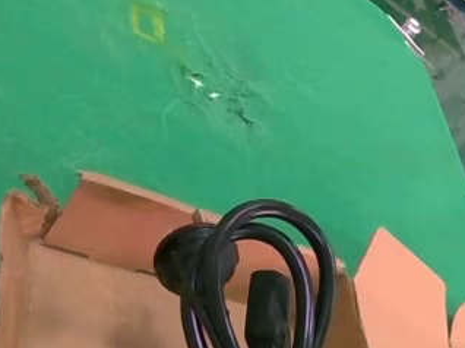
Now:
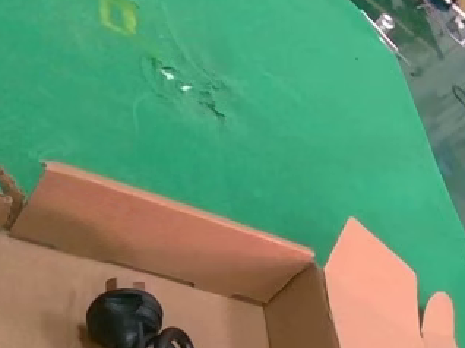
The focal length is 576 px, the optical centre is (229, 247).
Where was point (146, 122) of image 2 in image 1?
[176, 129]
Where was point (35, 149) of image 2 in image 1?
[68, 158]
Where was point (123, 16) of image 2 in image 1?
[152, 24]
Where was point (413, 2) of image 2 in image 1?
[435, 4]
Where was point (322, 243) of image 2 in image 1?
[351, 253]
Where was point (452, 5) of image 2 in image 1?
out of view
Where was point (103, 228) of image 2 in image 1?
[135, 238]
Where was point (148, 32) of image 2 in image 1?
[177, 40]
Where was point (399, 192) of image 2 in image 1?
[427, 199]
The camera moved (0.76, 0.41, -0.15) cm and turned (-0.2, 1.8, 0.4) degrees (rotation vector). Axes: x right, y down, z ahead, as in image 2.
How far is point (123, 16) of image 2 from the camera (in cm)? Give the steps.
Same point in image 1: (152, 24)
Lens distortion: small
Without the rotation = (152, 24) rotated by (0.2, -1.8, -0.4) degrees = (132, 21)
Disparity in x = 132 - 123 = 9 px, too small to triangulate
Estimated depth ~ 45.7 cm
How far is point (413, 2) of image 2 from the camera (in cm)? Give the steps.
Same point in image 1: (435, 4)
Lens distortion: small
Without the rotation = (435, 4) rotated by (0.2, -1.8, -0.4) degrees = (413, 3)
Disparity in y = 3 - 2 = 1 px, too small to triangulate
Estimated depth ~ 413.7 cm
